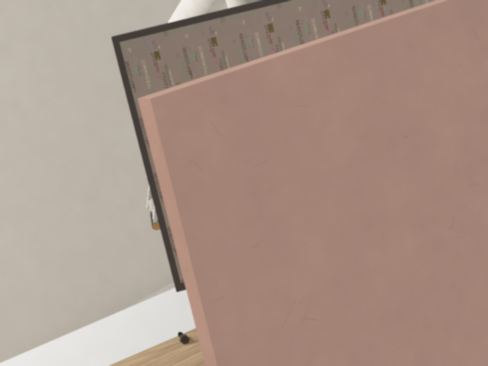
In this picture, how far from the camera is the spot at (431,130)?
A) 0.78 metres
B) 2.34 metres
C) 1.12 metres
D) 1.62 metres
C
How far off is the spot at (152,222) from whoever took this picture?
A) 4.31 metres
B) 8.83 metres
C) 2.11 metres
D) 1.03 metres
C
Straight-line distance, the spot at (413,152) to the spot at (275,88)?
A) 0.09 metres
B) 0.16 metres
B
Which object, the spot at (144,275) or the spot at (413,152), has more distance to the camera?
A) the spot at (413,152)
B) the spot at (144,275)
B
